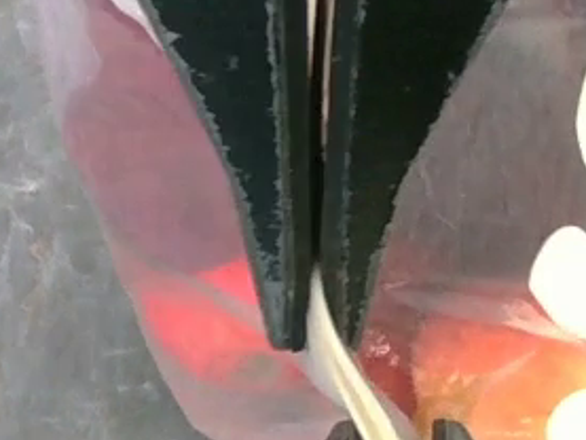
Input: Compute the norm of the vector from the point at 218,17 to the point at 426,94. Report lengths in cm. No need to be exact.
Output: approx. 2 cm
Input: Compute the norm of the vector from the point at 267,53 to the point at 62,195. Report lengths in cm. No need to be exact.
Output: approx. 33 cm
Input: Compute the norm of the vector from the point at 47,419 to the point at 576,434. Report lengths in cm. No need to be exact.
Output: approx. 25 cm
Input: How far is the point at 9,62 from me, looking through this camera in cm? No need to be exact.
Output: approx. 43 cm
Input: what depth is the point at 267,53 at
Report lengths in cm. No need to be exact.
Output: approx. 9 cm
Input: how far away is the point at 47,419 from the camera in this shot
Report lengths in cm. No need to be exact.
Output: approx. 37 cm
